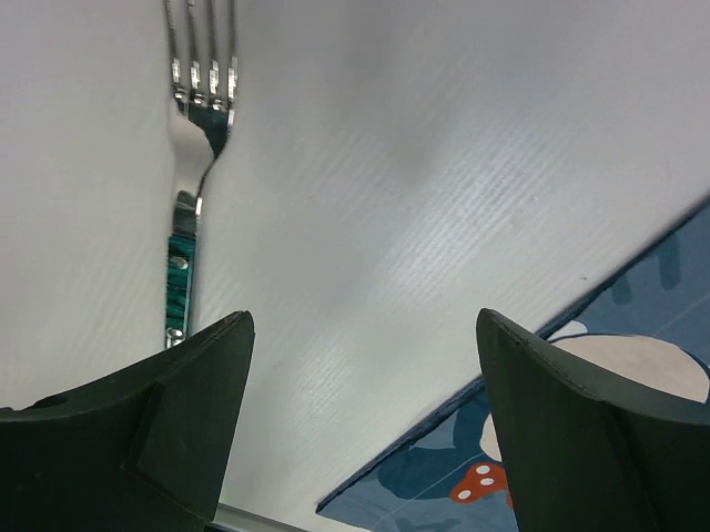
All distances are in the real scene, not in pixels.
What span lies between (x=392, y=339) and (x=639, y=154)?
14.1cm

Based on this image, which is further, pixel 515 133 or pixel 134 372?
pixel 515 133

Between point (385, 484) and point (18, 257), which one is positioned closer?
point (18, 257)

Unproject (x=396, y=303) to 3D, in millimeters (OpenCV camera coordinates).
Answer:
(18, 18, 218)

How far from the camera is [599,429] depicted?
2.78 inches

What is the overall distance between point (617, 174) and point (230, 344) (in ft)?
0.547

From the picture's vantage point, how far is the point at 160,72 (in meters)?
0.158

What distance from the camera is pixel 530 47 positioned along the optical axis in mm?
153

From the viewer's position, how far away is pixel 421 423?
271 millimetres

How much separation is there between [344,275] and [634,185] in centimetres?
13.3

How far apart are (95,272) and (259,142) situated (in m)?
0.108

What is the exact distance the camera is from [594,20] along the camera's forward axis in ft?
0.487

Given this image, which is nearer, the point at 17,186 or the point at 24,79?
the point at 24,79

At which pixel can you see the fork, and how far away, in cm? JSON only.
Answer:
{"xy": [185, 155], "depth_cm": 17.3}

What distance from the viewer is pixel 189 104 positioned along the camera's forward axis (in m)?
0.163

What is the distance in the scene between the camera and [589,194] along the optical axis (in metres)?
0.185

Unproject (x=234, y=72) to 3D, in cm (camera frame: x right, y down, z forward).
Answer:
(-4.6, -7.1, 15.8)

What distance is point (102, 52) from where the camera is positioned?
0.507ft
